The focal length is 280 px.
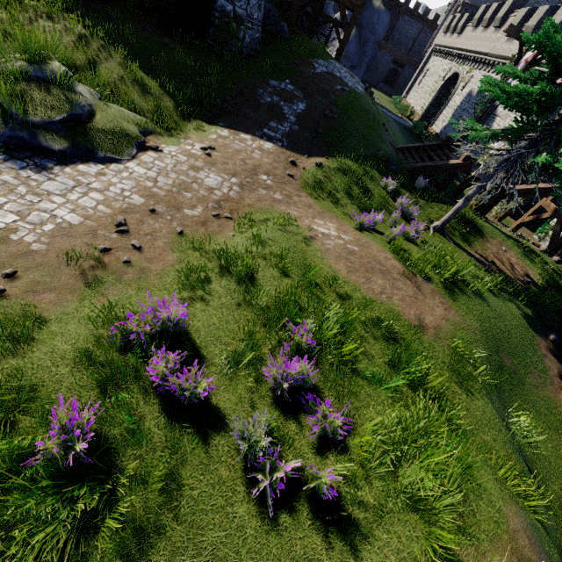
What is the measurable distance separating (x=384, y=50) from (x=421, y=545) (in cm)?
6486

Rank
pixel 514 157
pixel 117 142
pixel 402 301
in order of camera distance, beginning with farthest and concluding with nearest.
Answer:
pixel 514 157
pixel 117 142
pixel 402 301

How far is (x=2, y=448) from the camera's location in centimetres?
302

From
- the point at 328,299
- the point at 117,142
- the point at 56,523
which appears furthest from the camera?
the point at 117,142

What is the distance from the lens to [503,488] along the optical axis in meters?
4.13

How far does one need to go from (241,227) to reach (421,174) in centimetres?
1101

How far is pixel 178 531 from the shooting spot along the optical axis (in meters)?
3.19

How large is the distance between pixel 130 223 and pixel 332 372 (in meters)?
5.55

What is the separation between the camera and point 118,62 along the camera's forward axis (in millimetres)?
10617

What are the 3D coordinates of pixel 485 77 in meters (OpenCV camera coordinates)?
(6.20, -6.17, 8.53)

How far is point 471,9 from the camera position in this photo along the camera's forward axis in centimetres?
4278

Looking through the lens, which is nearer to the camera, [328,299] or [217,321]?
[217,321]

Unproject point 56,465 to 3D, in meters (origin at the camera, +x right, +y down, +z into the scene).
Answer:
(-2.36, 1.94, 2.95)

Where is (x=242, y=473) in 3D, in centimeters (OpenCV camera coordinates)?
(-49, 247, 360)

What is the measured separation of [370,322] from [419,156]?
13464 mm

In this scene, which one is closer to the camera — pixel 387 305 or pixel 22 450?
pixel 22 450

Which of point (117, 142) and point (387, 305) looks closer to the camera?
point (387, 305)

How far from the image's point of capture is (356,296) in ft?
21.0

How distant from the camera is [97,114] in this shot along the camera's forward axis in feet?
26.9

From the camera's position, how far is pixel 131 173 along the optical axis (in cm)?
780

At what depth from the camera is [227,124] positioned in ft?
38.1

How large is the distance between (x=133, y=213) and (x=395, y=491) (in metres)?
7.33

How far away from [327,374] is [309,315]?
1.12m
